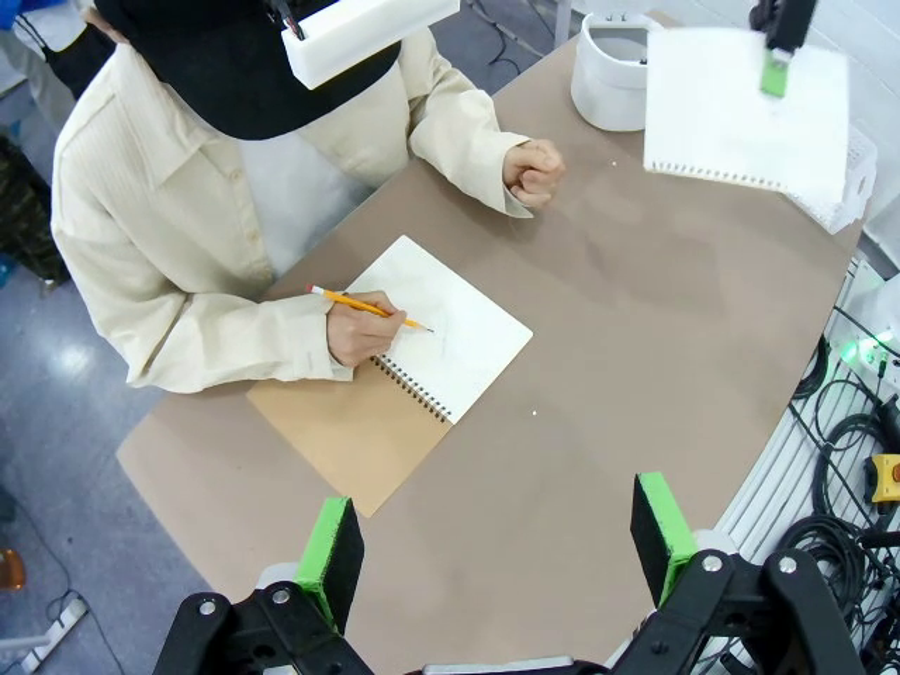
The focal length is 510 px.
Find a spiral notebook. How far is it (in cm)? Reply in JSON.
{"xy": [367, 429], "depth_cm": 55.6}
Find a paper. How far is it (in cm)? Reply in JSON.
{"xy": [713, 127], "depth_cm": 37.1}
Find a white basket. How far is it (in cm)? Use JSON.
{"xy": [833, 217], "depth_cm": 59.0}
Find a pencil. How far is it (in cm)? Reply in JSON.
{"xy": [332, 296], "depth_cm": 50.9}
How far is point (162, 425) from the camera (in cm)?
56.6
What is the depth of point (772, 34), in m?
0.294
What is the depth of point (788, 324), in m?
0.577
